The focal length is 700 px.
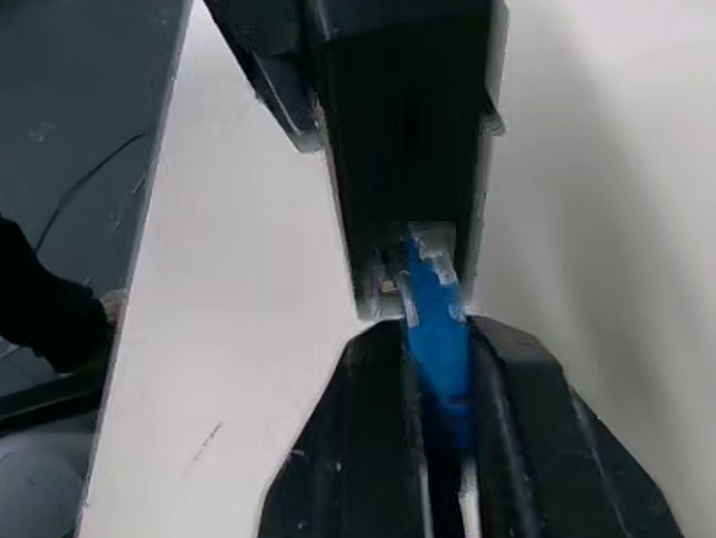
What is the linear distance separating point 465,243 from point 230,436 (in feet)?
0.436

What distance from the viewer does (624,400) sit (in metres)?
0.184

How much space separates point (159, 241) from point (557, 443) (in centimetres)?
23.4

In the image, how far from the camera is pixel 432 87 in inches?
3.13

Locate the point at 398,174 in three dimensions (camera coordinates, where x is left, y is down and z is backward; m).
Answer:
(-0.005, -0.012, -0.090)

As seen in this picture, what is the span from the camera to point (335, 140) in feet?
0.278

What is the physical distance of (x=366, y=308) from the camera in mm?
116

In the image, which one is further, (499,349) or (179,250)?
(179,250)

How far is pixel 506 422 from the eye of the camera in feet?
0.228

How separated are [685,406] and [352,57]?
146 millimetres

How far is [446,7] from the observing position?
0.074m

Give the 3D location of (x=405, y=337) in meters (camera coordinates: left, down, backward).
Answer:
(-0.006, 0.009, -0.088)

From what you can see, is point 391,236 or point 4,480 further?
point 4,480

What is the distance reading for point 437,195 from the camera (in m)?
0.094

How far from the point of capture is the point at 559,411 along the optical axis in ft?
0.232

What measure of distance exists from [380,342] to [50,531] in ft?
1.207

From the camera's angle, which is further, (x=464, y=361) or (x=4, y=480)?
(x=4, y=480)
